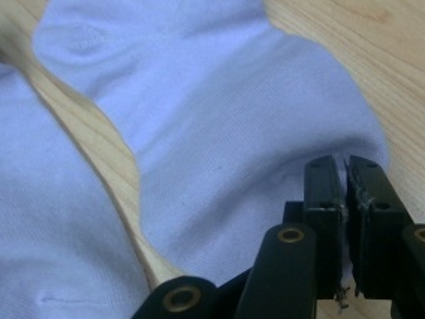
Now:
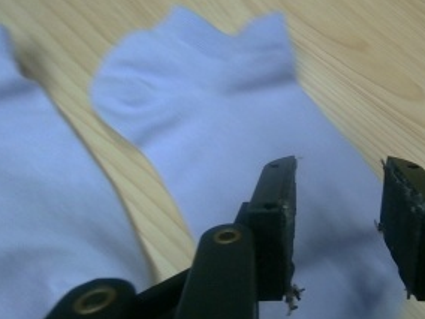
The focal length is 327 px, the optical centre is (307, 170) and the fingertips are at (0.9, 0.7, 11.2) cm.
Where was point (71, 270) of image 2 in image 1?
[57, 283]
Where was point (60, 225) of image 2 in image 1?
[44, 232]
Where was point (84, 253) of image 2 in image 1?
[71, 264]
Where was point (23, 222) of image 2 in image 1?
[3, 230]
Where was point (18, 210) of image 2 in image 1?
out of view
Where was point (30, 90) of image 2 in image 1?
[9, 77]
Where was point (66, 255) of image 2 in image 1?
[51, 267]
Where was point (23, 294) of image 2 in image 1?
[6, 312]
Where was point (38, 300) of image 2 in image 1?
[24, 317]
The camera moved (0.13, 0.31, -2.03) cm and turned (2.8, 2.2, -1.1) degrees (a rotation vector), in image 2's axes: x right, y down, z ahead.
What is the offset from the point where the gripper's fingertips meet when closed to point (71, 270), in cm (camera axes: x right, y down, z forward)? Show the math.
Match in image 1: (57, 283)
Lens distortion: small
Corrected for the turn = (57, 283) rotated by (-2.8, -2.2, 1.1) degrees = (29, 300)
Shift in x = 29 − 71 = -42 px
Pixels from centre = 29 − 307 = -278 px
Depth = (focal length × move right − pixels from centre × move ahead) ÷ shift = (327 × 0.13 − (-278) × (-2.03)) ÷ (-42) = (42.51 − 564.34) ÷ (-42) = -521.83 ÷ (-42) = 12.4 cm
Right of the camera ≈ -9.1 cm
Down from the camera ≈ 3.8 cm
Offset = (right, down, depth) − fingertips = (-9.1, 3.8, 12.4) − (0.9, 0.7, 11.2) = (-10.0, 3.1, 1.2) cm
Would closing now pinch that exact spot? no
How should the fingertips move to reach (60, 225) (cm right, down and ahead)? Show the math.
Match in image 1: (44, 232)
Lens distortion: small
Corrected for the turn = (44, 232) rotated by (-2.8, -2.2, 1.1) degrees = (18, 246)
Shift in x = 18 − 60 = -42 px
Pixels from centre = 18 − 307 = -289 px
Depth = (focal length × move right − pixels from centre × move ahead) ÷ shift = (327 × 0.13 − (-289) × (-2.03)) ÷ (-42) = (42.51 − 586.67) ÷ (-42) = -544.16 ÷ (-42) = 13.0 cm
Right of the camera ≈ -10.0 cm
Down from the camera ≈ 2.2 cm
Offset = (right, down, depth) − fingertips = (-10.0, 2.2, 13.0) − (0.9, 0.7, 11.2) = (-10.9, 1.5, 1.8) cm
Would closing now pinch that exact spot? no
